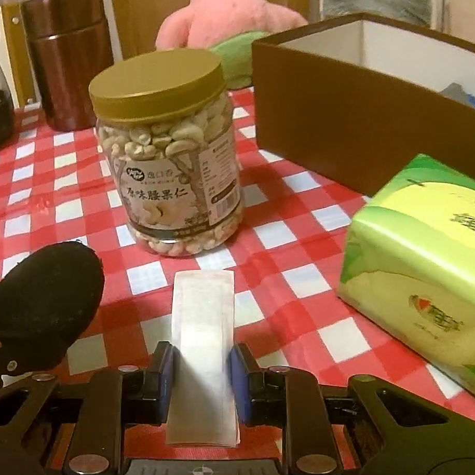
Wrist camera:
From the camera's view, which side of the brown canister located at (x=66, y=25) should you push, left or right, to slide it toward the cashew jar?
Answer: left
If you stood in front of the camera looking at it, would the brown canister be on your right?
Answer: yes
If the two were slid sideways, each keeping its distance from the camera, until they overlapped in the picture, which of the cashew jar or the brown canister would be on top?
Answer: the cashew jar
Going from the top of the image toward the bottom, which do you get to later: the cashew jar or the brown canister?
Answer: the cashew jar
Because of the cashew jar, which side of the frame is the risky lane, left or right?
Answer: left
